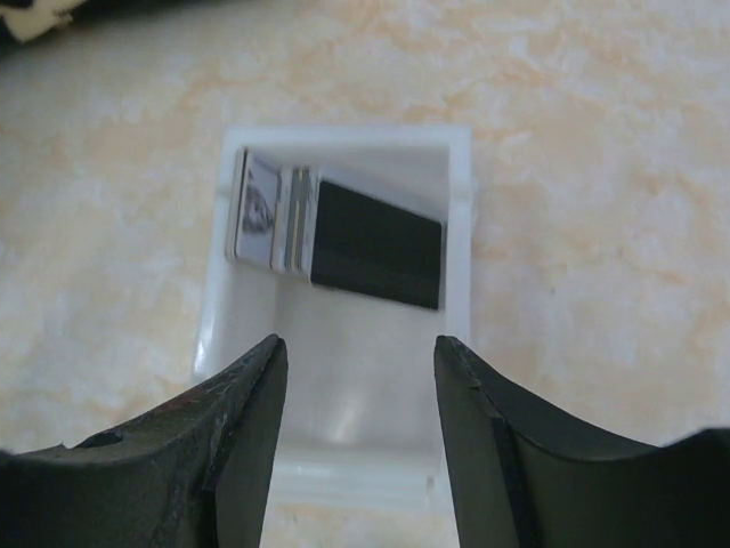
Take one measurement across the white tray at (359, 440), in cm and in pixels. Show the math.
Actual size: about 18.1 cm
Edge pixels: (325, 502), (341, 127)
Size in the image = sqrt((341 - 325)^2 + (502 - 127)^2) = 375 px
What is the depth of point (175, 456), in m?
0.07
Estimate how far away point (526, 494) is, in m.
0.07
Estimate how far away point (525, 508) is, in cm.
6.8
